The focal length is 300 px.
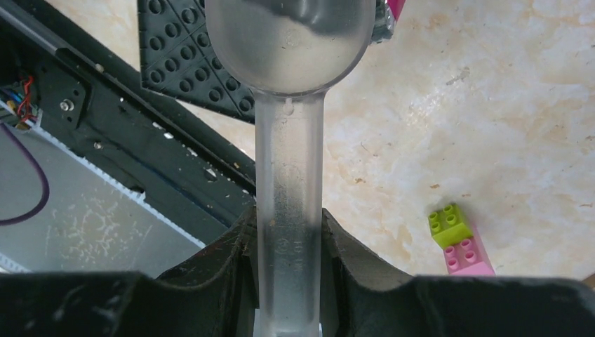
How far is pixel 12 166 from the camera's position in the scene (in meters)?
0.430

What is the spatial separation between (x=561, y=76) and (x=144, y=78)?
36.7cm

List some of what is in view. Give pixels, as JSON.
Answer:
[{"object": "clear scoop", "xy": [289, 42]}]

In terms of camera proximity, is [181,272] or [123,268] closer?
[181,272]

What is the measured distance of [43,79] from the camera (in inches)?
13.16

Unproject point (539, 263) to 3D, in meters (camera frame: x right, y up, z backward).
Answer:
(0.253, -0.097, -0.313)

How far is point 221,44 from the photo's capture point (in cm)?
9.9

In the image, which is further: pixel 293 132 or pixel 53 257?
pixel 53 257

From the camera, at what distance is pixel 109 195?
411mm

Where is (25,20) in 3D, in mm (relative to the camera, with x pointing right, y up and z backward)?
(-287, 159, -318)

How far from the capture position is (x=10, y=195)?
46.4 centimetres

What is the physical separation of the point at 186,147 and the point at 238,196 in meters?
0.083

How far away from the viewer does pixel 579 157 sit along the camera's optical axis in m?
0.255

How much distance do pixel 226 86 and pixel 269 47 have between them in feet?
0.677

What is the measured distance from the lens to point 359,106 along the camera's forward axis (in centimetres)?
27.9

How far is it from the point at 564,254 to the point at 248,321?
35.5 cm

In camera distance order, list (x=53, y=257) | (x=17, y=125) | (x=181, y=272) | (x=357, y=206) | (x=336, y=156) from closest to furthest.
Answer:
(x=181, y=272), (x=336, y=156), (x=357, y=206), (x=17, y=125), (x=53, y=257)

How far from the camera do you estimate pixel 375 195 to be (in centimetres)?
32.1
